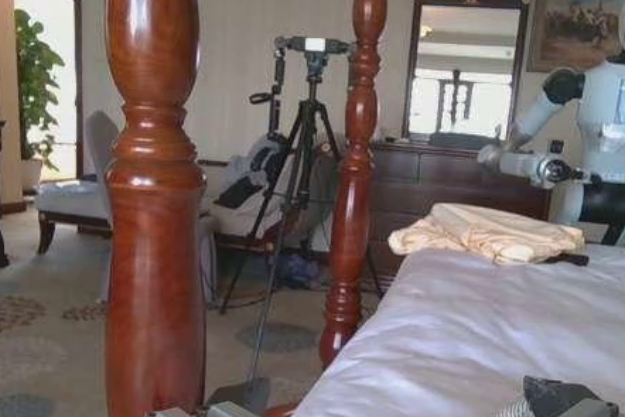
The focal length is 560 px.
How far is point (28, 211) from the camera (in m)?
4.92
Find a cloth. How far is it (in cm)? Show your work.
Location: (502, 238)
Endpoints: (408, 227), (583, 244)
Apparent size = √((583 − 408)² + (244 − 227)²) = 176 px
Actual size ≈ 46.9 cm
Depth = focal length × actual size / apparent size = 560 × 46.9 / 176 = 149.2 cm
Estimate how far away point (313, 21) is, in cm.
367.9
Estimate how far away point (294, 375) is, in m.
2.11
